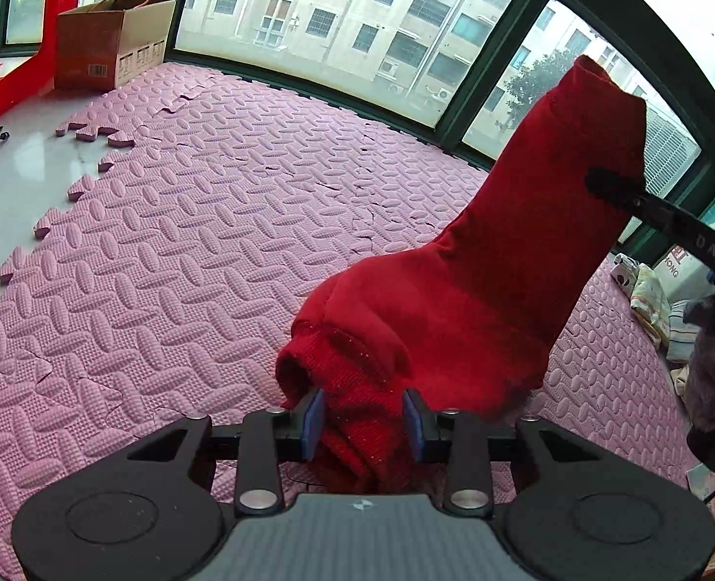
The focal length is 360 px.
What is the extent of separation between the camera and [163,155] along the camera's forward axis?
339 mm

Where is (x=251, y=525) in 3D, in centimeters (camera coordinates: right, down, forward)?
(-1.8, 3.9, 5.0)

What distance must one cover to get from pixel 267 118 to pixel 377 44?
0.282m

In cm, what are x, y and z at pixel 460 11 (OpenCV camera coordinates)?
(18.1, -50.9, 49.0)

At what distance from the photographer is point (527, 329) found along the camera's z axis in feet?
0.805

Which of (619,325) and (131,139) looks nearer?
(131,139)

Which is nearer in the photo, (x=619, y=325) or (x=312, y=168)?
(x=312, y=168)

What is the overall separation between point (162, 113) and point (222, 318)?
0.348 m

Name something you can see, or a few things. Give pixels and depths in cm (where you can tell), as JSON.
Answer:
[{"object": "red knit garment", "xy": [503, 276], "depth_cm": 24.4}, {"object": "pink foam mat", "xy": [191, 238], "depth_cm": 28.0}, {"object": "cardboard box", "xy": [110, 44]}]

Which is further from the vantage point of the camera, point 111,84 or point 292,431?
point 111,84

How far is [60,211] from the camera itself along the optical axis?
248 mm

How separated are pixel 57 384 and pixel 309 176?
335 millimetres

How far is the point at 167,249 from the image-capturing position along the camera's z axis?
26.3 cm

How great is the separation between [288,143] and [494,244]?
0.314 meters

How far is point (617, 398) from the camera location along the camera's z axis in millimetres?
362

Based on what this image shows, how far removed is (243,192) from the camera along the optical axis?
0.344 metres

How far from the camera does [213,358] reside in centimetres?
22.0

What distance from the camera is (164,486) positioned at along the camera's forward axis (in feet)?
0.183
